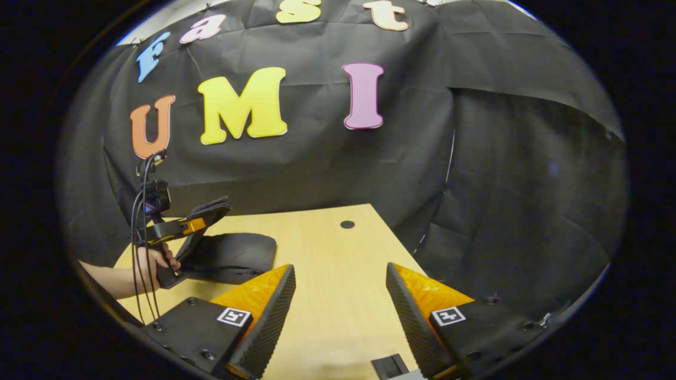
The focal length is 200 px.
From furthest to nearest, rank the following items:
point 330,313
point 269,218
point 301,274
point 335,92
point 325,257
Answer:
point 269,218 > point 335,92 > point 325,257 > point 301,274 > point 330,313

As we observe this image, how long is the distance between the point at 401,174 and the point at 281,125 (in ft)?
1.761

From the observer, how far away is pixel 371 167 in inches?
30.19

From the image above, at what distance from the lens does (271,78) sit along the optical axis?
543mm

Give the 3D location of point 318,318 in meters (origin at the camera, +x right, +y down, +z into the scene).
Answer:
(-0.044, 0.322, 0.332)

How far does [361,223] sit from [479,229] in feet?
1.821

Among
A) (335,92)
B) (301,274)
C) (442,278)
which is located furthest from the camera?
(442,278)

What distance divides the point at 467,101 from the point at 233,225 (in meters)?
1.140

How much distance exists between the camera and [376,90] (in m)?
0.619

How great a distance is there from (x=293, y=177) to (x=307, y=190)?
84mm

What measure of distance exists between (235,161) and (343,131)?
0.428 meters

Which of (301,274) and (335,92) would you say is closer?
(301,274)

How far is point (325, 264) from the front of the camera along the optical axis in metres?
0.501

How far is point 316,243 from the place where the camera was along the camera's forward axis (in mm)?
589

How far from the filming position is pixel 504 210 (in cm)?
54.7

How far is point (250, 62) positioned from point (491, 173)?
1057mm

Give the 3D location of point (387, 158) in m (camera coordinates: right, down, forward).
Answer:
(0.203, -0.145, 0.759)

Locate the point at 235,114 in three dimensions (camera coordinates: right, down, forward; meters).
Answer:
(-0.373, -0.309, 0.570)

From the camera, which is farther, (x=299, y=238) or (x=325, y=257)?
(x=299, y=238)

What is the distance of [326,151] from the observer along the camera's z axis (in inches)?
27.42

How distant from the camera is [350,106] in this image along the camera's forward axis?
632mm

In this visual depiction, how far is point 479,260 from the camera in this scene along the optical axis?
26.38 inches
